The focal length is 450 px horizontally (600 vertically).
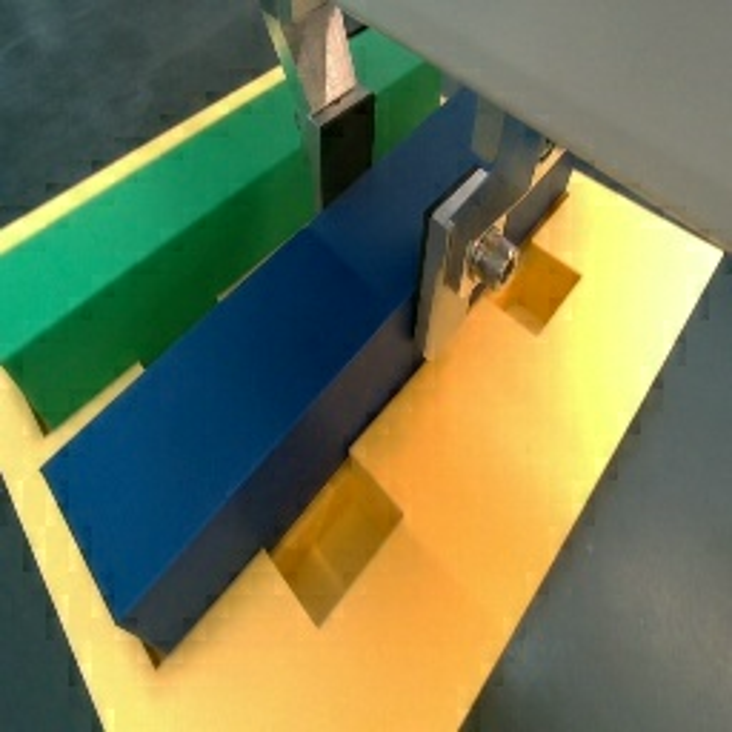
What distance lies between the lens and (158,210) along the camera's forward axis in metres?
0.154

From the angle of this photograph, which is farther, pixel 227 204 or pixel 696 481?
pixel 696 481

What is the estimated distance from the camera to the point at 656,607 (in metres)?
0.162

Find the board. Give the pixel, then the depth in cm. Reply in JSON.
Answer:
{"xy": [587, 430], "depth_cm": 13.6}

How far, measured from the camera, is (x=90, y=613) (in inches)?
4.56

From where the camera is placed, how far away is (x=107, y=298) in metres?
0.138

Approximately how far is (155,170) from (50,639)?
135 mm

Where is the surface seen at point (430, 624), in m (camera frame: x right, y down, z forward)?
(0.018, 0.048, 0.111)

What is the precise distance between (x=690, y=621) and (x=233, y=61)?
1.211ft

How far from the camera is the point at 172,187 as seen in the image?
0.160 m

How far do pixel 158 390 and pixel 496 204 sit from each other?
0.281 ft

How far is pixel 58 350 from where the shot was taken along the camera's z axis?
0.134 meters

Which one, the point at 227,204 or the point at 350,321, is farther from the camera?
the point at 227,204

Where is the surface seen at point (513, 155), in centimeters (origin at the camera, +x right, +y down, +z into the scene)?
(3.5, -3.6, 10.1)

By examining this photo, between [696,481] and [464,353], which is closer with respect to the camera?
[464,353]

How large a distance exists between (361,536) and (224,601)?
5.0cm

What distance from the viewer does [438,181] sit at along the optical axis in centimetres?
14.0

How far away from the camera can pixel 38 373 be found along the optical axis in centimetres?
13.2
